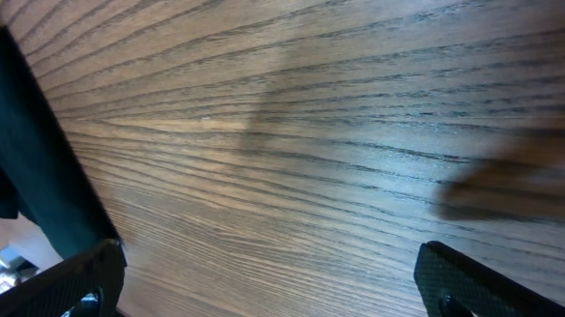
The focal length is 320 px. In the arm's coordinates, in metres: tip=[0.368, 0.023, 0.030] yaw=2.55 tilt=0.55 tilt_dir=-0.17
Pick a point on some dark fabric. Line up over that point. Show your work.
Dark fabric: pixel (24, 176)
Where the gripper would land: (318, 180)
Gap right in the image: about -0.233 m
Gap up in the image: about -0.087 m
Image right, in the arm's axes = (cos(yaw), sin(yaw)) = (cos(2.55), sin(2.55)) = (-0.830, 0.558)
Image up, in the arm's axes = (-sin(yaw), cos(yaw)) = (-0.558, -0.830)
Move = gap right * image right + gap up * image up = -0.233 * (-0.830, 0.558) + (-0.087) * (-0.558, -0.830) = (0.242, -0.058) m
Target = tip + move = (0.368, 0.023) + (0.242, -0.058) = (0.610, -0.035) m
Distance to move = sqrt(0.242^2 + (-0.058)^2) = 0.249 m
Lined up already (within 0.02 m)? 0.249 >= 0.02, so no
